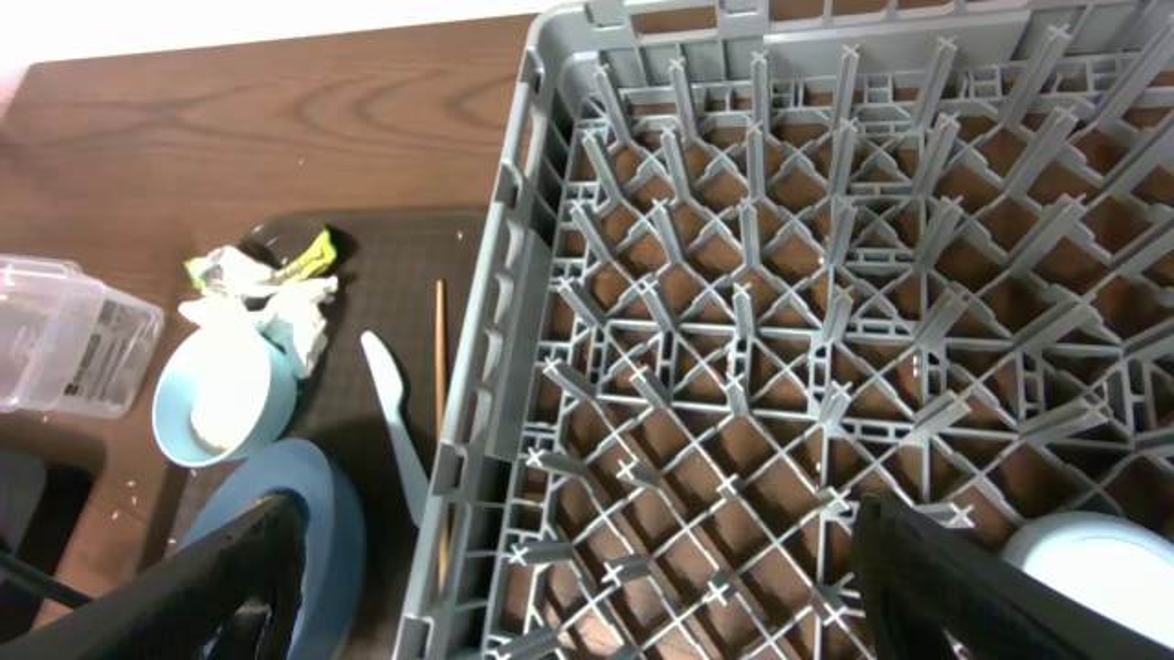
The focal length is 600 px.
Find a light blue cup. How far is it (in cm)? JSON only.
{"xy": [222, 358], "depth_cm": 50.9}
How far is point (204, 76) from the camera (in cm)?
70.0
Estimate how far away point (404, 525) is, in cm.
44.1
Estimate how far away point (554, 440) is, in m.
0.417
